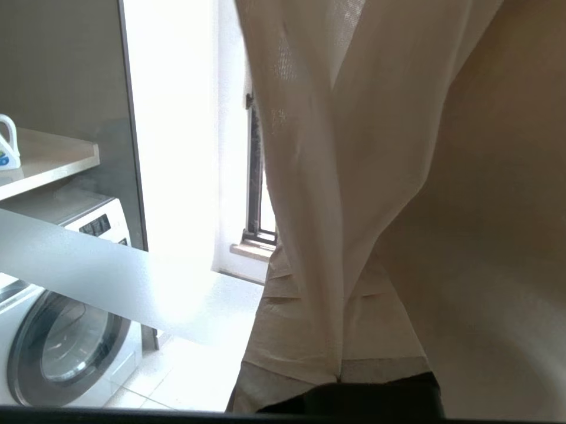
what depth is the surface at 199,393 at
The camera is 1590 mm from the surface at 199,393.
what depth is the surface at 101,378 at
The camera is 1403 mm from the surface at 101,378.
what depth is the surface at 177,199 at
The camera is 1698 mm from the surface at 177,199.
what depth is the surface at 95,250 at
The camera is 323 mm from the surface at 95,250.
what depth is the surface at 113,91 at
The camera is 1292 mm from the surface at 113,91.
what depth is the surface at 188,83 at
The camera is 1591 mm from the surface at 188,83.
